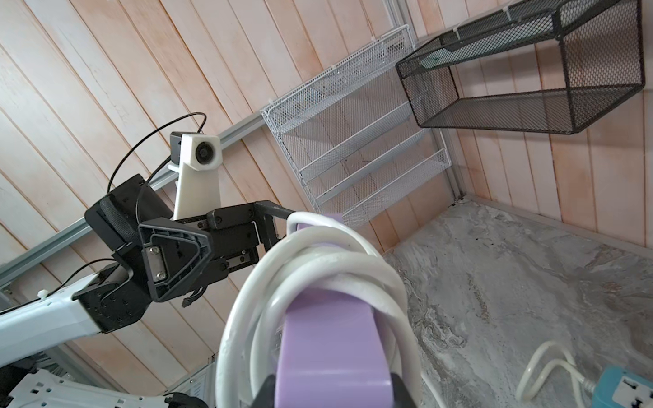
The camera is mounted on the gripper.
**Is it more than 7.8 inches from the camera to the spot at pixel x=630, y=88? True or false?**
true

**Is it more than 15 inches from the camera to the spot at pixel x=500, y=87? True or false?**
true

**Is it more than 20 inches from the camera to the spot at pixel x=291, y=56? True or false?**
true

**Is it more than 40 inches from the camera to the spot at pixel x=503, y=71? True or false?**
false

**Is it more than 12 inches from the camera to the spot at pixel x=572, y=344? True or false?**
true

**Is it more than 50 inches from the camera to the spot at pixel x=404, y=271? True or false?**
false

